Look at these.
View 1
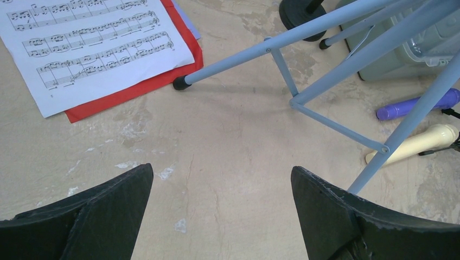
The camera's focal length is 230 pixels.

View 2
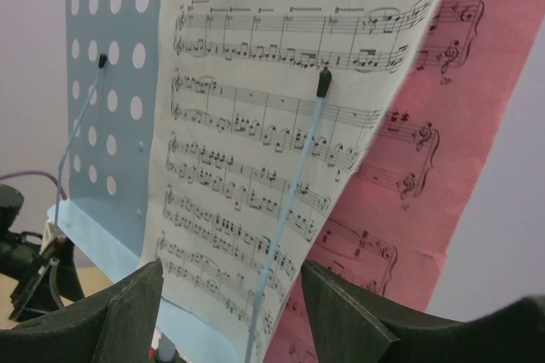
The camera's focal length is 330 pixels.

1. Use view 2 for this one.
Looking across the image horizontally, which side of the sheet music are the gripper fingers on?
left
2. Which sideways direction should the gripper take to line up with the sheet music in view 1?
left
